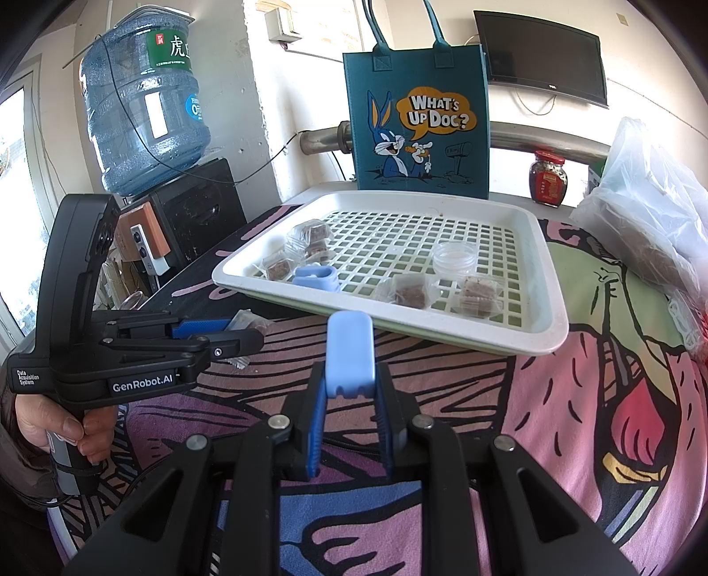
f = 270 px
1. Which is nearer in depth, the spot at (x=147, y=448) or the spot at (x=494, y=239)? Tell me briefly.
Looks like the spot at (x=147, y=448).
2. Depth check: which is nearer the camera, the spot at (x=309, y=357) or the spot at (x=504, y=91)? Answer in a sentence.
The spot at (x=309, y=357) sits closer.
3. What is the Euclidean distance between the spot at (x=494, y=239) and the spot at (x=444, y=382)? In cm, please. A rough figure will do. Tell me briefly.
20 cm or so.
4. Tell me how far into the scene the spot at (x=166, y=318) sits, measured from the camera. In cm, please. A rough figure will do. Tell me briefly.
Depth: 17 cm.
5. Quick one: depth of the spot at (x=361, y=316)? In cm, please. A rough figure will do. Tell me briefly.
12 cm.
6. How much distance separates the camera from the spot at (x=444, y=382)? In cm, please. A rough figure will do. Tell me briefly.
Approximately 16 cm.
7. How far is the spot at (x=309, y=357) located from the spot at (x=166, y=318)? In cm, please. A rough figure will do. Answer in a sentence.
They're about 11 cm apart.
